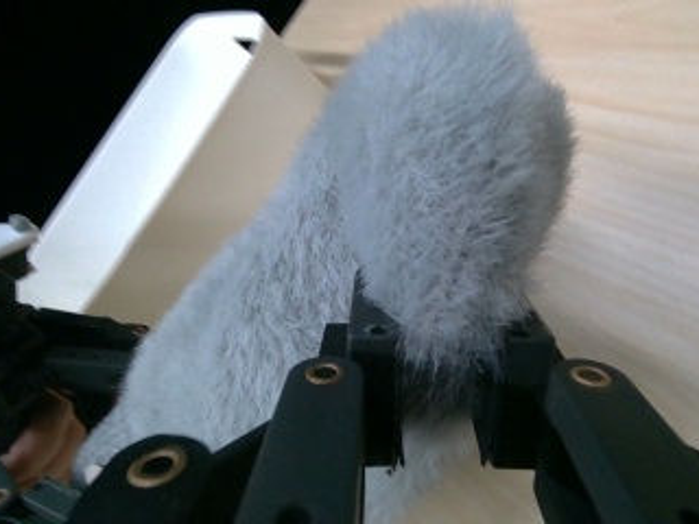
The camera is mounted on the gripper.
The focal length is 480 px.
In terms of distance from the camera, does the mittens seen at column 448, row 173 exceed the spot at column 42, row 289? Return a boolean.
False
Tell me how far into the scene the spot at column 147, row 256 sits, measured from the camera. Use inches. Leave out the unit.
11.3
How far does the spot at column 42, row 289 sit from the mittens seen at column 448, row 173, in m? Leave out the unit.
0.465
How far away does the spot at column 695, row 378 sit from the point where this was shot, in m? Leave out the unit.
0.150
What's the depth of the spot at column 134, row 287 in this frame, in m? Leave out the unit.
0.291
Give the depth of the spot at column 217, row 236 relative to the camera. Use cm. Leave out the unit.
31.1
